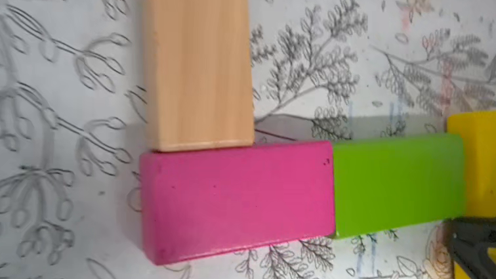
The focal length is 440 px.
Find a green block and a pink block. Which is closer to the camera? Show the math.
Green block: pixel (397, 177), depth ~ 15.5 cm
Pink block: pixel (252, 196), depth ~ 13.1 cm
Comparison: 13.1 < 15.5
Answer: pink block
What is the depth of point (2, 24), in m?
0.118
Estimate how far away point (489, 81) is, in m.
0.195
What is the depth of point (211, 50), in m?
0.126
